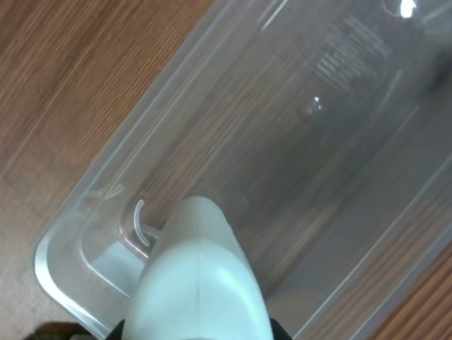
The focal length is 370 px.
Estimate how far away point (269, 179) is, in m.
0.246
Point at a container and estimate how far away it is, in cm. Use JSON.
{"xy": [346, 115], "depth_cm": 24.0}
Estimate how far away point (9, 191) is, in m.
0.250
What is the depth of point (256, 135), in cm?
24.3
